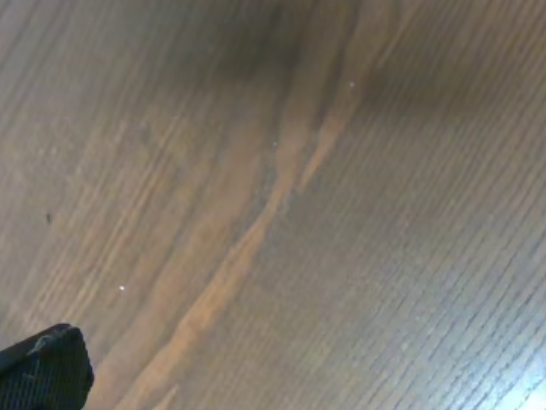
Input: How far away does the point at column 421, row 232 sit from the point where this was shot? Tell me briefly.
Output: 24.5 cm from the camera.
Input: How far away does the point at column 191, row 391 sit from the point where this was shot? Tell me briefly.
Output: 30.3 cm from the camera.
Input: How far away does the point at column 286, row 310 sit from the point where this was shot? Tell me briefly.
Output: 27.6 cm from the camera.
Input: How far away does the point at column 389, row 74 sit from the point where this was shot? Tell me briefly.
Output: 24.8 cm from the camera.
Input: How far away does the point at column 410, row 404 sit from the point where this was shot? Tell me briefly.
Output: 25.2 cm from the camera.
